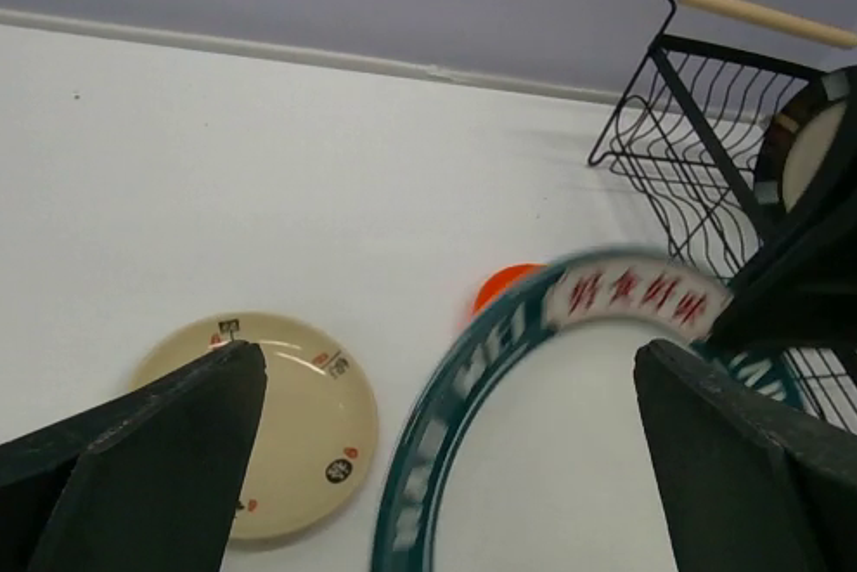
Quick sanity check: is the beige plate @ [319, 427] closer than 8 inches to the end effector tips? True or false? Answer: false
